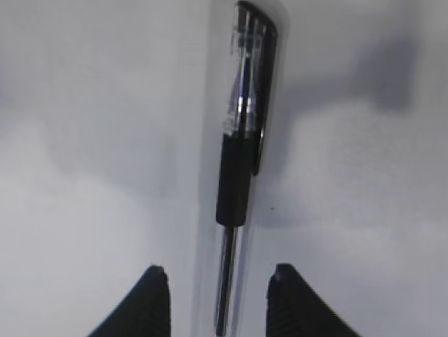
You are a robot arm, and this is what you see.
Vertical offset of the pen w.r.t. gripper axis, tool frame. [millimeters]
Move 60 millimetres up.
Could you work out how far sideways the hand must move to line up with the pen? [millimeters]
From here, 12 millimetres right.
How far does the hand have to reach forward to get level with the pen? [millimeters]
36 millimetres in the pointing direction.
